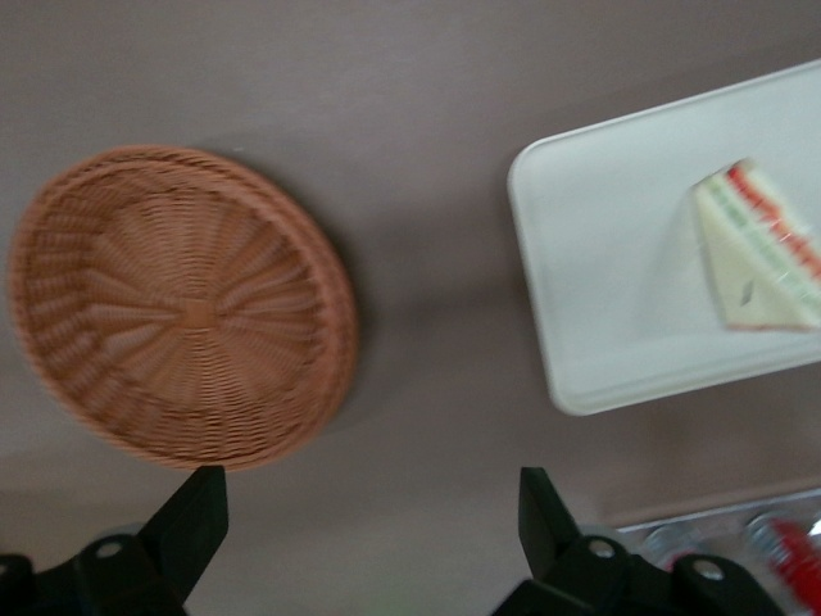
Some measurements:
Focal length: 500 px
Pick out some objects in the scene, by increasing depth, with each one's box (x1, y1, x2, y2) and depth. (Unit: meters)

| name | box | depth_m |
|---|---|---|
| brown wicker basket | [10, 146, 357, 470] | 0.456 |
| white tray | [509, 62, 821, 415] | 0.464 |
| red bottle | [747, 513, 821, 616] | 0.503 |

